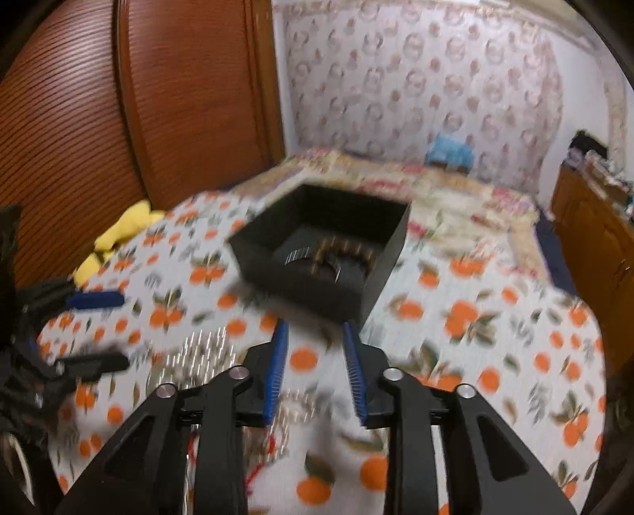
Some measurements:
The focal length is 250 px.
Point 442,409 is 0.09 m above the table.
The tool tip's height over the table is 0.06 m.
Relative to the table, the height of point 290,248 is 0.00 m.
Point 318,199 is 0.04 m above the table.
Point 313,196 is 0.04 m above the table.
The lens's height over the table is 0.17 m.
